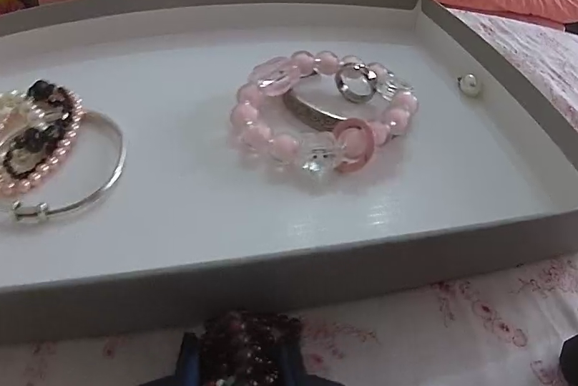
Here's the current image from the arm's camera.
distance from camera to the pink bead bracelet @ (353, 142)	17 centimeters
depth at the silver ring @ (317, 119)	19 centimeters
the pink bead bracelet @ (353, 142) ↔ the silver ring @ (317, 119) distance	3 centimeters
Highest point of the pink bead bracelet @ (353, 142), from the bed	2 centimeters
